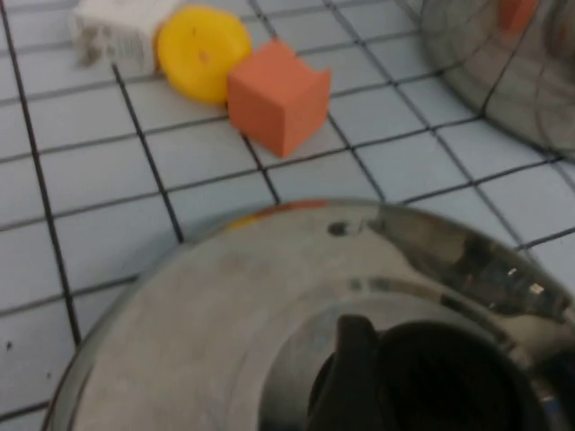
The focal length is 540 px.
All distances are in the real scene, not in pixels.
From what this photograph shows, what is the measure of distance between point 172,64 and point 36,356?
0.16 m

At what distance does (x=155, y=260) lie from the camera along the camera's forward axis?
8.76 inches

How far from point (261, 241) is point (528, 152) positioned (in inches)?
6.30

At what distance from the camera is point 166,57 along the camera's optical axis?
0.28 meters

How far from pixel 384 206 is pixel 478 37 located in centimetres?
10.9

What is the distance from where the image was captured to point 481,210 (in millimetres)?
258

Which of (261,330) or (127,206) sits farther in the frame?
(127,206)

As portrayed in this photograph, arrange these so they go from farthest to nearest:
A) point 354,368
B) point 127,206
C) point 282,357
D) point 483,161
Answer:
point 483,161 → point 127,206 → point 282,357 → point 354,368

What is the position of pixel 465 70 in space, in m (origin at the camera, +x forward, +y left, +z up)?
(0.288, -0.096, 0.081)

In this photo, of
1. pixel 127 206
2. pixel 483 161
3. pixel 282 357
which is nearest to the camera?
pixel 282 357

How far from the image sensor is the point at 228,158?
26.5 cm

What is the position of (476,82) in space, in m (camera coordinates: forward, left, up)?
(0.285, -0.100, 0.074)

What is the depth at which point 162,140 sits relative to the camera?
268 millimetres

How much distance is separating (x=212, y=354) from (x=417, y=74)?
0.703 feet

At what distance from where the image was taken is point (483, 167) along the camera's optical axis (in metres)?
0.28

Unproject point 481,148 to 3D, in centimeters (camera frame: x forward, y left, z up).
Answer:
(28.6, -10.3, 3.9)

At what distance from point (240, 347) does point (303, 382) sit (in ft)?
0.08

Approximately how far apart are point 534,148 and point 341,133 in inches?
4.01

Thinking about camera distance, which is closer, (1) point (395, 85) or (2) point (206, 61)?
(2) point (206, 61)

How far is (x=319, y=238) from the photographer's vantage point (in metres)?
0.22

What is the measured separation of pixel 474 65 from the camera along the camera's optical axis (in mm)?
282

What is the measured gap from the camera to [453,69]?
29.7cm
